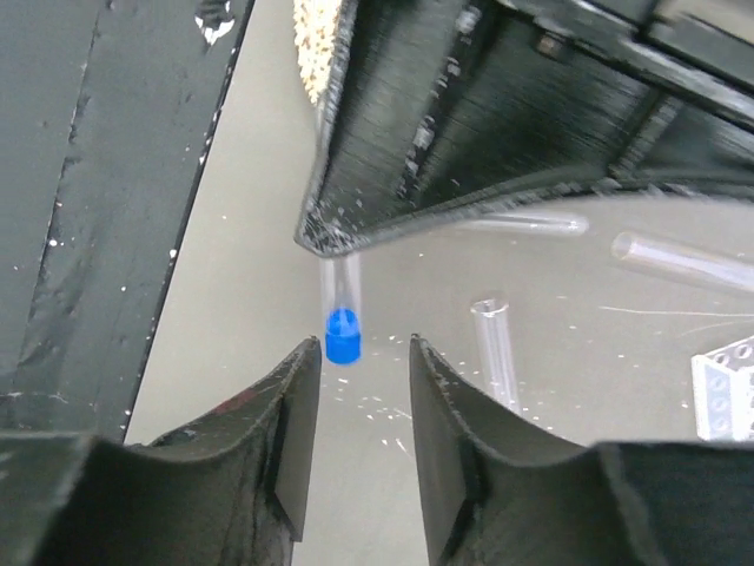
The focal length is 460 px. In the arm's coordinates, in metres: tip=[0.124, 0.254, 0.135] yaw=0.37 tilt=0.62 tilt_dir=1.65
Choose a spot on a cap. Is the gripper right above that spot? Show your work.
Cap: at (342, 333)
Spot straight below the gripper: (360, 340)
Offset right in the image ≈ -0.007 m
Offset up in the image ≈ 0.003 m
Image right, in the arm's axes = (cos(yaw), sin(yaw)) = (cos(0.37), sin(0.37)) = (0.932, 0.362)
Image up, in the arm's axes = (-sin(yaw), cos(yaw)) = (-0.362, 0.932)
Move = offset right × image right + offset up × image up = -0.007 × (0.932, 0.362) + 0.003 × (-0.362, 0.932) = (-0.008, 0.000) m
Goal = tip + move = (0.124, 0.254) + (-0.008, 0.000) = (0.116, 0.254) m
Distance to move = √((-0.008)² + 0.000²) = 0.008 m
Lined up (within 0.02 m)? 0.008 < 0.02, so yes
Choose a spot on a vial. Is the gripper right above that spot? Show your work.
Vial: at (342, 271)
Spot straight below the gripper: (360, 340)
Offset right in the image ≈ 0.010 m (as if seen from straight overhead; perspective puts the point's pixel left of the landing spot)
Offset up in the image ≈ -0.007 m (as if seen from straight overhead; perspective puts the point's pixel above the landing spot)
Image right, in the arm's axes = (cos(yaw), sin(yaw)) = (cos(0.37), sin(0.37)) = (0.932, 0.362)
Image up, in the arm's axes = (-sin(yaw), cos(yaw)) = (-0.362, 0.932)
Move = offset right × image right + offset up × image up = 0.010 × (0.932, 0.362) + (-0.007) × (-0.362, 0.932) = (0.012, -0.003) m
Goal = tip + move = (0.124, 0.254) + (0.012, -0.003) = (0.136, 0.251) m
Distance to move = √(0.012² + (-0.003)²) = 0.012 m
Lined up (within 0.02 m)? 0.012 < 0.02, so yes
